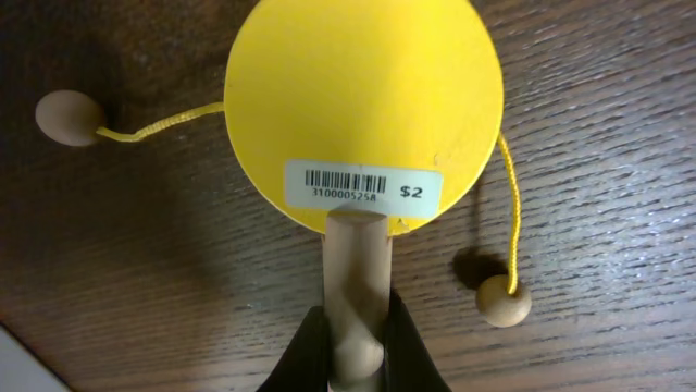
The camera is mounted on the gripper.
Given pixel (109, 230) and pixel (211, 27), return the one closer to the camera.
pixel (211, 27)
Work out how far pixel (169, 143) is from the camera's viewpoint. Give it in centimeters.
about 8.2 cm
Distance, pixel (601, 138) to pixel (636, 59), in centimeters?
about 1.5 cm
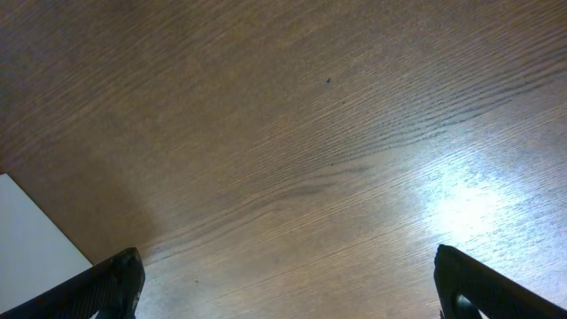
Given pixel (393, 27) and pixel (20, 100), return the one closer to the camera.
pixel (393, 27)
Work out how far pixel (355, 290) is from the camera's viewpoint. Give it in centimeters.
about 32.3 cm
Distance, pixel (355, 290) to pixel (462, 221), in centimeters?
about 13.5 cm
